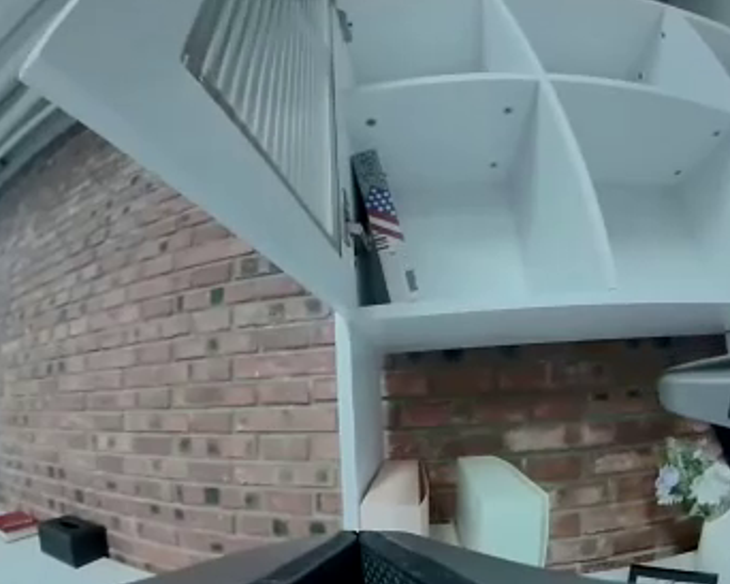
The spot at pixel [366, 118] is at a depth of 46.4cm.
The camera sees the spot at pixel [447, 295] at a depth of 56.2cm.
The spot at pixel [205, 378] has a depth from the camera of 67.1cm.
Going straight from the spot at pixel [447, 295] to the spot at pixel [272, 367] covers 38.2cm.
